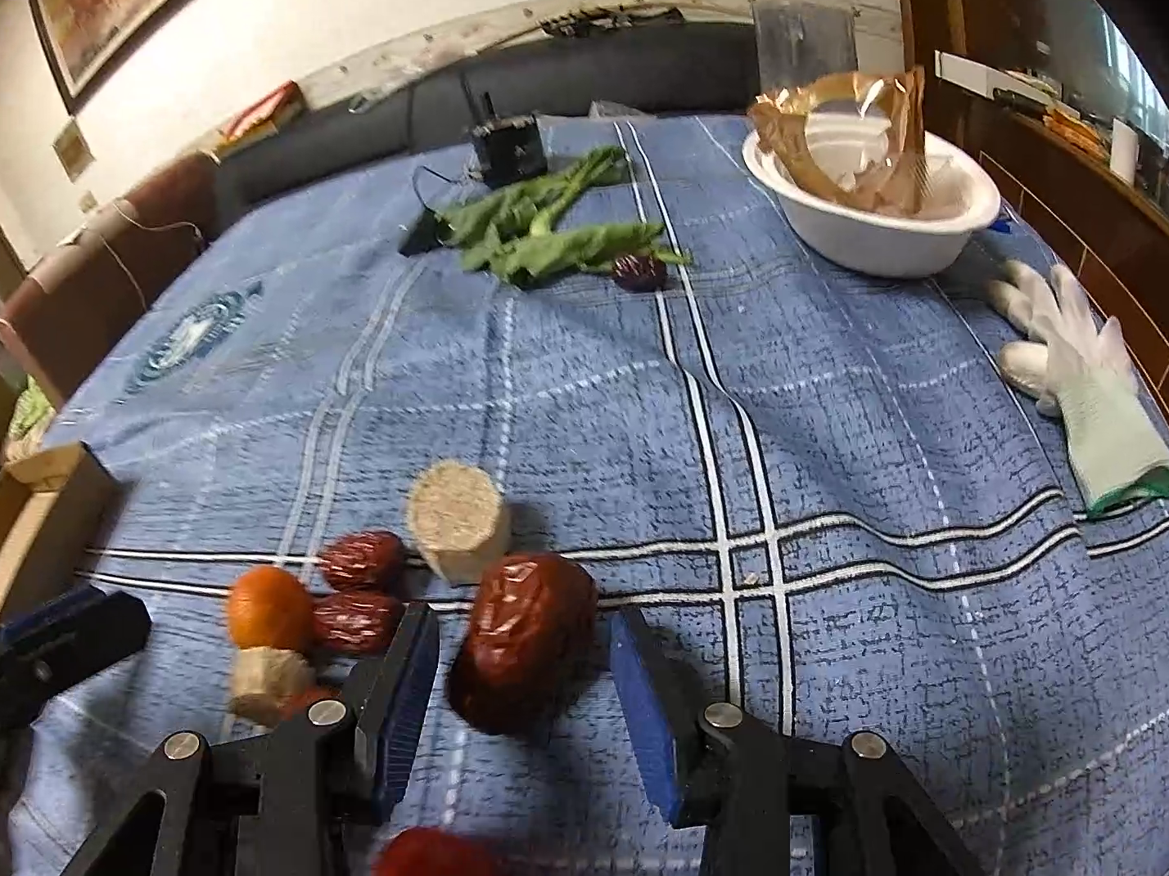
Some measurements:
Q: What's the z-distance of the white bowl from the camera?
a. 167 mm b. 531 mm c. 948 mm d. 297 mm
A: a.
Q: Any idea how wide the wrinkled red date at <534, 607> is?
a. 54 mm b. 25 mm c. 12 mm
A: b.
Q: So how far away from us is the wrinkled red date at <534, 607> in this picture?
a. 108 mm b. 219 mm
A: a.
